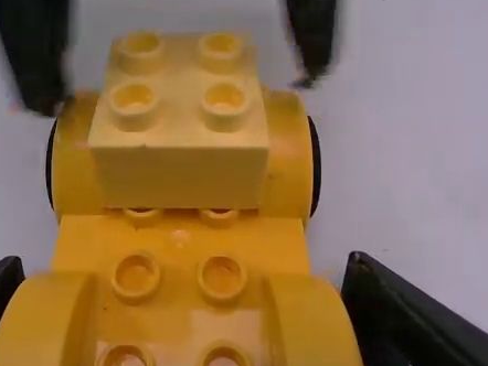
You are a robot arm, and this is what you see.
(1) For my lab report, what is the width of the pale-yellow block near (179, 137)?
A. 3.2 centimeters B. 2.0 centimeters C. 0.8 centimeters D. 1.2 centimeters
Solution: A. 3.2 centimeters
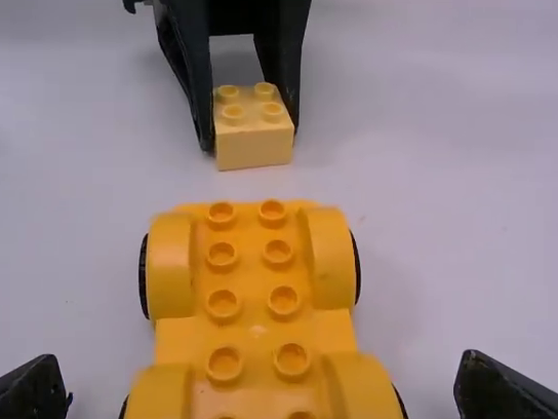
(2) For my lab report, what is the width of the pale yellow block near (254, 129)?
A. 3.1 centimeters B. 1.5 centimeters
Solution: A. 3.1 centimeters
